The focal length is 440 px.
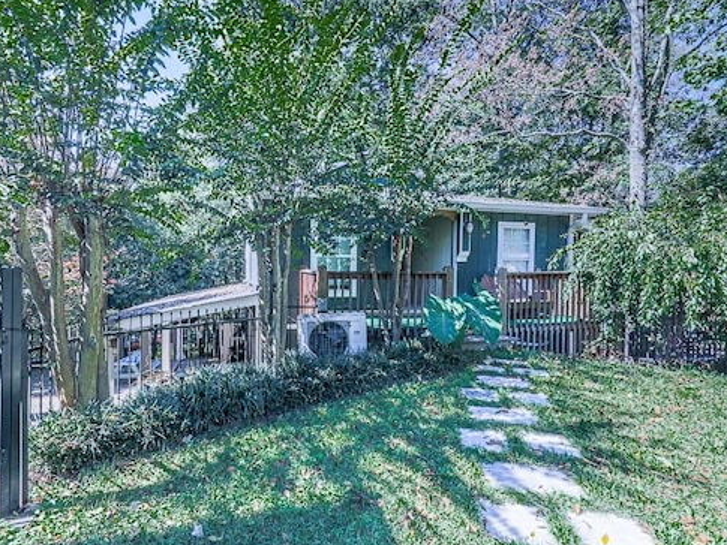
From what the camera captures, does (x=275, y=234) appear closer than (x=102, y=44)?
No

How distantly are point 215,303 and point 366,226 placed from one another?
3285mm

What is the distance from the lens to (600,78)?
12.8 metres

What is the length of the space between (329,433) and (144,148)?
114 inches

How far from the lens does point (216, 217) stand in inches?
193

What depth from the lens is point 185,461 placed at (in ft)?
11.2

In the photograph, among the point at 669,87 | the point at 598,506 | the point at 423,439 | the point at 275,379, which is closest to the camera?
the point at 598,506

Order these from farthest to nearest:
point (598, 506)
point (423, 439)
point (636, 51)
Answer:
1. point (636, 51)
2. point (423, 439)
3. point (598, 506)

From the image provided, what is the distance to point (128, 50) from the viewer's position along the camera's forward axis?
3.29 meters

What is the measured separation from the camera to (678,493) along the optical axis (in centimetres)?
317

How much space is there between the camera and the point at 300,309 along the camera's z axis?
23.9 ft

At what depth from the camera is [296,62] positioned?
16.0 ft

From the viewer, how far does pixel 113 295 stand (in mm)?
12494

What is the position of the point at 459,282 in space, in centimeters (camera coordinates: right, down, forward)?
(206, 22, 994)

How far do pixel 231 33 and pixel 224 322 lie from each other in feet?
10.1

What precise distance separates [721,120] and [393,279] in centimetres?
1368

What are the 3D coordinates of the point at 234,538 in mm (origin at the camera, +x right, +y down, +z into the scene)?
(-749, 1529, 2457)

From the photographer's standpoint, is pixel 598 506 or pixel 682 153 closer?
pixel 598 506

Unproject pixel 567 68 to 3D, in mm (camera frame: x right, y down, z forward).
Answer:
(5389, -5492, 12401)

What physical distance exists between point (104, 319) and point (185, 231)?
237 centimetres

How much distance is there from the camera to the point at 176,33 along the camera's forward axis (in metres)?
3.46

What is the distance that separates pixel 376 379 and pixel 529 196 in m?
12.8
